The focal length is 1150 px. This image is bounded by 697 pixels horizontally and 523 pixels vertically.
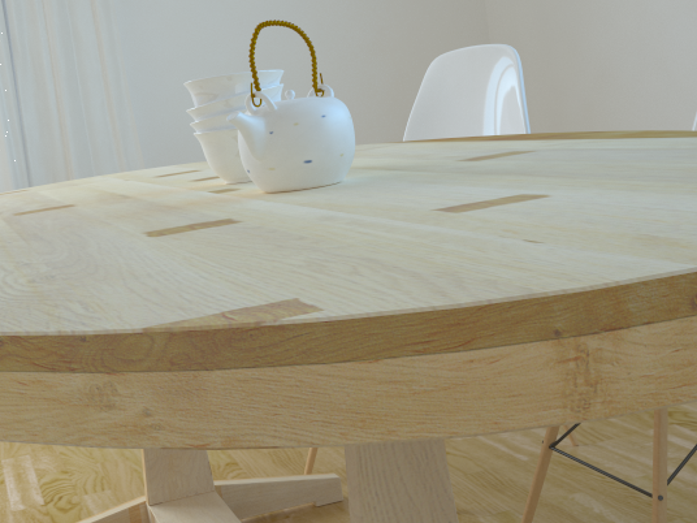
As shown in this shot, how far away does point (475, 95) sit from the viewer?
2.65 m

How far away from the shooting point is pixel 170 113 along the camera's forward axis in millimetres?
3890

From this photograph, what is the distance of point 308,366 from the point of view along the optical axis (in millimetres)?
589

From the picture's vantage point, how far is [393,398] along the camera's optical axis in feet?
1.92

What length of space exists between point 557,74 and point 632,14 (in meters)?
0.48

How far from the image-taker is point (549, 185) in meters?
1.07

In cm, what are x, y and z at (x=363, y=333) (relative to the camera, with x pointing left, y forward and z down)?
(-1, 58, 4)

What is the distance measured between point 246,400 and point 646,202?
393 mm

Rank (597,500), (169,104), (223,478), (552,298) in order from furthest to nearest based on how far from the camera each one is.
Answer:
1. (169,104)
2. (223,478)
3. (597,500)
4. (552,298)

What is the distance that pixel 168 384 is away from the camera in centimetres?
62

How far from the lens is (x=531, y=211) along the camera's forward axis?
0.90 m

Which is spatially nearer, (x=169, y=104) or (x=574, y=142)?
(x=574, y=142)

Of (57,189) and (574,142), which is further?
(57,189)

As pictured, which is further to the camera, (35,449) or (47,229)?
(35,449)

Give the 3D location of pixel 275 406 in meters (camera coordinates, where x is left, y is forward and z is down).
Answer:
(0.04, 0.60, 0.07)

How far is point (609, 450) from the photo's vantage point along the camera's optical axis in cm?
254

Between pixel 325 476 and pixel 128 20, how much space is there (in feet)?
6.57

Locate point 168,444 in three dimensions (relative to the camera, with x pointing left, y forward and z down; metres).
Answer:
(0.10, 0.62, 0.10)

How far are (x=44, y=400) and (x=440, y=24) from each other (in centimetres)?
371

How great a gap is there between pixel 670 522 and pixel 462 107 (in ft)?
3.41

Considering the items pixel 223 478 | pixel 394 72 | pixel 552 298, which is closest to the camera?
pixel 552 298

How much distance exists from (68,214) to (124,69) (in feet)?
7.56

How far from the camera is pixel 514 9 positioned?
13.3 feet
